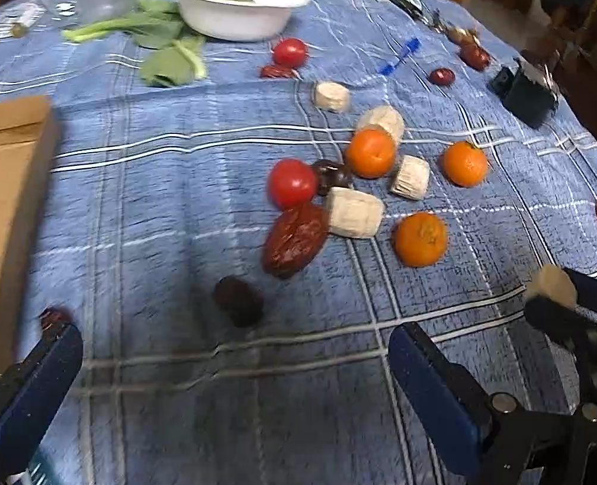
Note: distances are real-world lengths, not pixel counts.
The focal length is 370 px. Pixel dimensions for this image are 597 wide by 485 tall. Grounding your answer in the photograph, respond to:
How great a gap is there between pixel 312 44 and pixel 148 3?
0.21 meters

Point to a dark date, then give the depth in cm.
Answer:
(238, 300), 17.1 cm

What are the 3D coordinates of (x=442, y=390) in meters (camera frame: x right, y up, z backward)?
(0.036, -0.036, -0.079)

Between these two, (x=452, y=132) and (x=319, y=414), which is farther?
(x=452, y=132)

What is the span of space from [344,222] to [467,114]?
19.5 cm

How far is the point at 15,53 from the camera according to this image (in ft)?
0.97

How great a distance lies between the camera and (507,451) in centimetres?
5.6

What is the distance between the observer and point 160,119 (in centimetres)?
25.2

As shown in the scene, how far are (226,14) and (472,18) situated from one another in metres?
0.47

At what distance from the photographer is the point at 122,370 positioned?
6.03 inches

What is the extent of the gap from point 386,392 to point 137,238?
16.1 cm

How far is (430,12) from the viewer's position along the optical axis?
48.2 cm

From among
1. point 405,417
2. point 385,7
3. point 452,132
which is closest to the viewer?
point 405,417

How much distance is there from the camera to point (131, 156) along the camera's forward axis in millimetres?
228

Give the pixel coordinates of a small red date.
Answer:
[55,318]

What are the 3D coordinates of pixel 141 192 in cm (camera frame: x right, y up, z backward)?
(-9.8, 3.1, -21.2)

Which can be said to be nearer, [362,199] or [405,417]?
[405,417]

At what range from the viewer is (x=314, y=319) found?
188 mm

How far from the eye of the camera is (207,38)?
1.079ft
